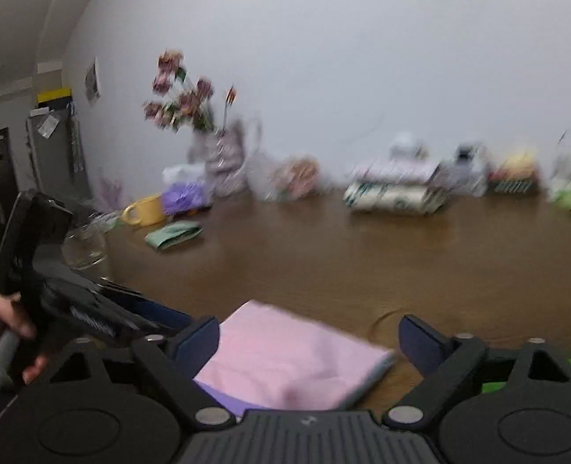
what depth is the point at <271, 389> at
220 mm
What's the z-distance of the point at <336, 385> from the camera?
215 mm
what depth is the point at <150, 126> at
1716 mm
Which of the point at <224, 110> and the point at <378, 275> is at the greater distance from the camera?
the point at <224, 110>
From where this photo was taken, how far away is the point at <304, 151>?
1031 mm
